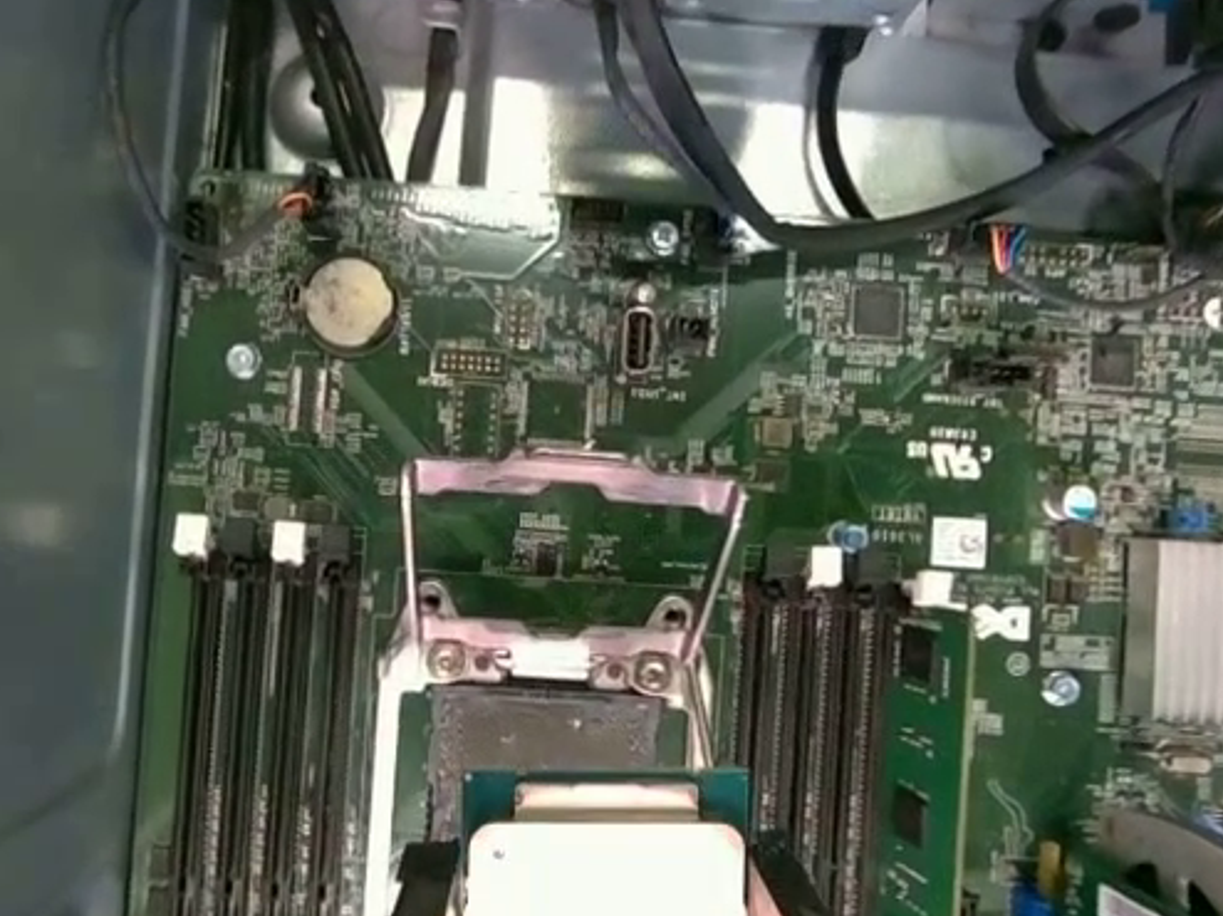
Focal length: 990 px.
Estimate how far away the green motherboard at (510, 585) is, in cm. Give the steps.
Actual span ≈ 22.6 cm
Edges: (157, 578), (1137, 598)
Span in the image = sqrt((1137 - 157)^2 + (598 - 578)^2) = 980 px
Distance from the camera = focal length * actual span / span in the image = 990 * 22.6 / 980 = 22.8 cm
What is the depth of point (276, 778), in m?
0.217
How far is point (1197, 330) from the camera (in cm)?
23.4
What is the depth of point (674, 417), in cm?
22.8
